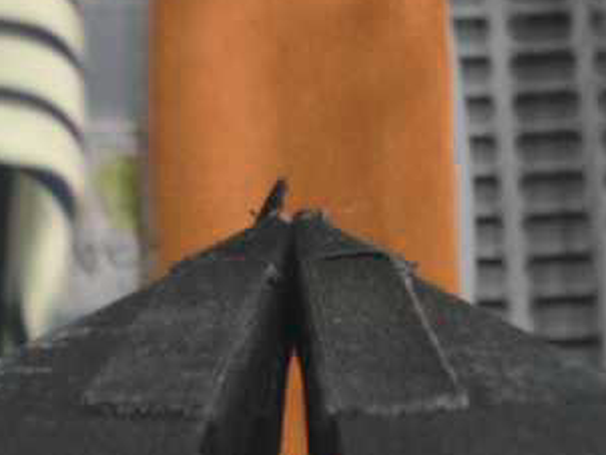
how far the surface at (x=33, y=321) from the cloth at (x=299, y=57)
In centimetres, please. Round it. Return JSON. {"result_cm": 10}
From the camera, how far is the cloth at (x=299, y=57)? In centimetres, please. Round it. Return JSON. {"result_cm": 33}
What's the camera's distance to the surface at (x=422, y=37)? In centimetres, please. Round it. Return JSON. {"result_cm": 33}
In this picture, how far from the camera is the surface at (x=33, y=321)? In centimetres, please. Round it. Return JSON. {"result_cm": 31}
